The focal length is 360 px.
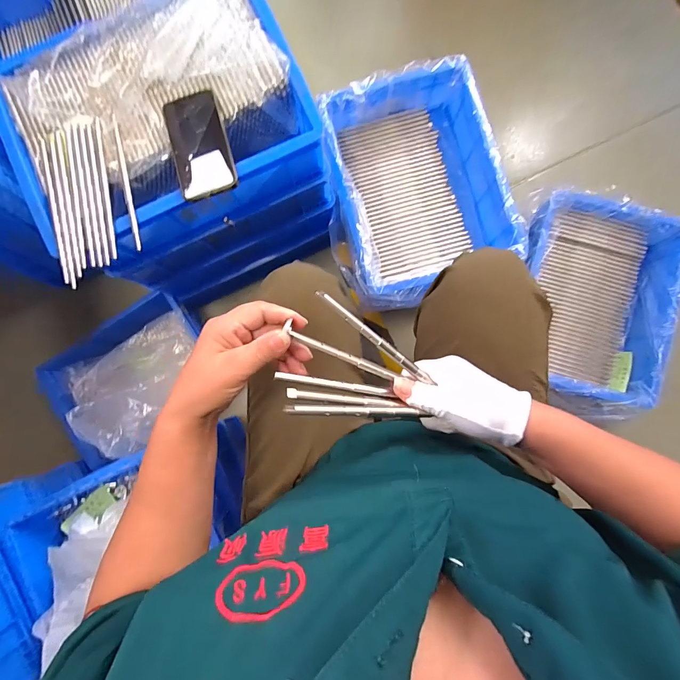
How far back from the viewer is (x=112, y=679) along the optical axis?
17.2 centimetres

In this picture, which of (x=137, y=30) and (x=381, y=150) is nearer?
(x=137, y=30)

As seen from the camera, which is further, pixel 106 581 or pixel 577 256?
pixel 577 256

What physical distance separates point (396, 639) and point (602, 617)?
9.2 centimetres

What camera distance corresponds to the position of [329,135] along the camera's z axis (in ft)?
2.210

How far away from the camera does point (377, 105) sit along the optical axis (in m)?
0.713

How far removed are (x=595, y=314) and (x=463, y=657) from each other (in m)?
0.813

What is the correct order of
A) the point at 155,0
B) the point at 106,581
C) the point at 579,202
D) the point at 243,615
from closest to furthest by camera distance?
the point at 243,615, the point at 106,581, the point at 155,0, the point at 579,202

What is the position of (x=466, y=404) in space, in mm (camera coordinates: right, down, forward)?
(113, 58, 321)

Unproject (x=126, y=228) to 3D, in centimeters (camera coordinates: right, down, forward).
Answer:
(-29.2, -15.2, 48.7)

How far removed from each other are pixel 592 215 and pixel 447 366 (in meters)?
0.666

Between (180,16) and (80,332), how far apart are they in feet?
2.225

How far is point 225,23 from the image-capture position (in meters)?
0.485

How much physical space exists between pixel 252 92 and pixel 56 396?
73.0cm

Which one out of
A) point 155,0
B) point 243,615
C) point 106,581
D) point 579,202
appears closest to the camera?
point 243,615

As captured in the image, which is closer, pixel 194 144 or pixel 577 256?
pixel 194 144

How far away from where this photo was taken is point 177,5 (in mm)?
480

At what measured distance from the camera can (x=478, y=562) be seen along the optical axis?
192 mm

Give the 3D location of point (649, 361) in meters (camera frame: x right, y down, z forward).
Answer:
(0.648, 0.045, 0.745)

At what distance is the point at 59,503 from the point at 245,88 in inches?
29.50

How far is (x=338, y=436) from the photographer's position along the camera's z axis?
443 millimetres

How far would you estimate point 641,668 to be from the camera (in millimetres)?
140

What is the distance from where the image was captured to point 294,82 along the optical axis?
19.02 inches
